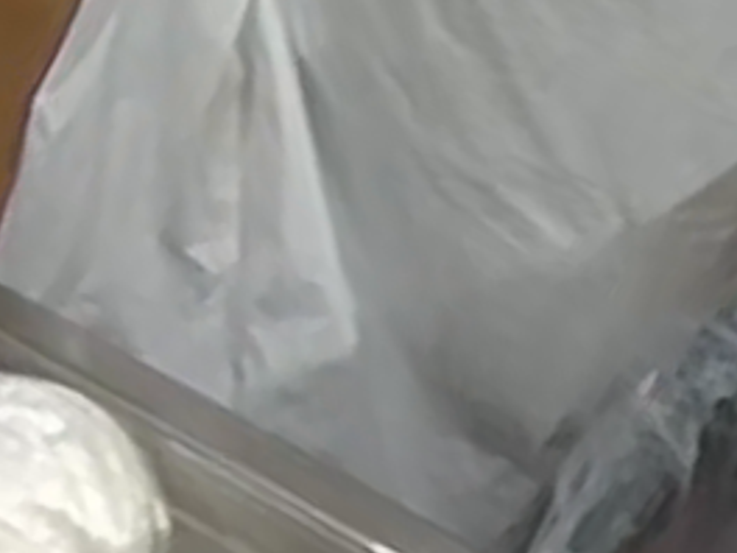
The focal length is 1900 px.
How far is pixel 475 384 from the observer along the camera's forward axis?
79.7cm

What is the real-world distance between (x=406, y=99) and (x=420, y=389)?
147mm

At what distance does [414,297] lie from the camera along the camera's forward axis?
30.52 inches

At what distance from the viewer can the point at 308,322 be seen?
789mm

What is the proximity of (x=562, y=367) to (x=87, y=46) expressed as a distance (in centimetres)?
22.8

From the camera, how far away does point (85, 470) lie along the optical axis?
2.285 feet

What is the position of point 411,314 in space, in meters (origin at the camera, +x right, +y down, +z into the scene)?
(0.017, 0.016, 0.783)

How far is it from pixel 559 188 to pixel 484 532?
199mm

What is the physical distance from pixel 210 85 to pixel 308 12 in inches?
1.94

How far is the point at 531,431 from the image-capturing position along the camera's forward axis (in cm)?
79.8

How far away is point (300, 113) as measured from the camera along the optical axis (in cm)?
76.4

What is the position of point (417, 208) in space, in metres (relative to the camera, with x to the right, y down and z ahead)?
(0.019, -0.026, 0.747)

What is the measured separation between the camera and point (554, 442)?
0.797 m

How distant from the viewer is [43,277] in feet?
2.654

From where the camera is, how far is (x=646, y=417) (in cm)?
71.1

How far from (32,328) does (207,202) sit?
0.091 metres

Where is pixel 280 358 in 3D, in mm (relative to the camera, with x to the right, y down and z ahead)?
(-37, 35, 805)
